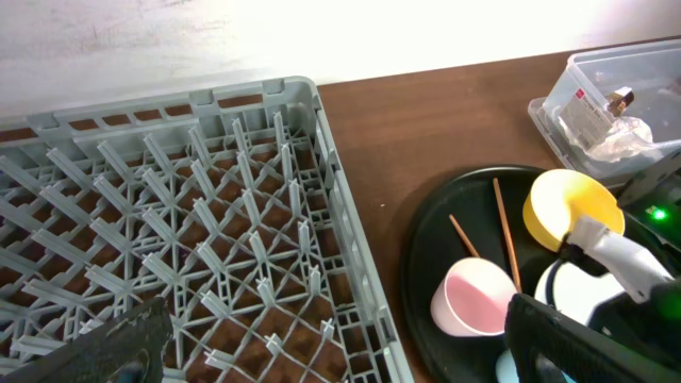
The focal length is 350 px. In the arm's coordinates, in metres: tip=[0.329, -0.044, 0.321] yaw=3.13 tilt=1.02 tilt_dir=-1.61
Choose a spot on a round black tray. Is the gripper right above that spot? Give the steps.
Round black tray: at (460, 357)
Where the gripper would land: (325, 382)
Gap right in the image ≈ 0.154 m
Gap up in the image ≈ 0.028 m
Image right, in the arm's axes = (cos(yaw), sin(yaw)) = (cos(3.13), sin(3.13)) = (-1.000, 0.012)
Image up, in the arm's axes = (-sin(yaw), cos(yaw)) = (-0.012, -1.000)
Move = gap right × image right + gap up × image up = 0.154 × (-1.000, 0.012) + 0.028 × (-0.012, -1.000) = (-0.154, -0.026) m
Goal = tip + move = (0.329, -0.044) + (-0.154, -0.026) = (0.175, -0.070) m
Length of the move = √((-0.154)² + (-0.026)²) = 0.156 m
Lined up (within 0.02 m)? 0.156 ≥ 0.02, so no
